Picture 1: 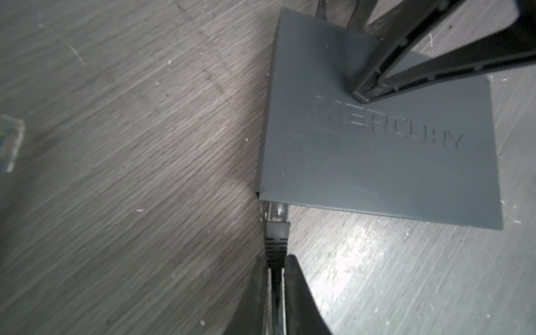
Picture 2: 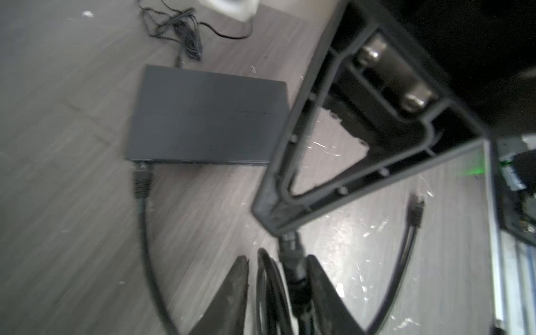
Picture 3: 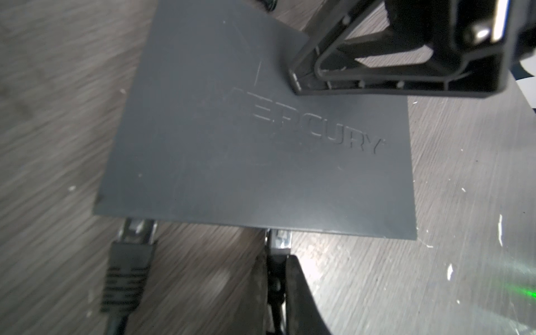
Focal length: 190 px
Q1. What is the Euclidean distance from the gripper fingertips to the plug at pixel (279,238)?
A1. 0.6 in

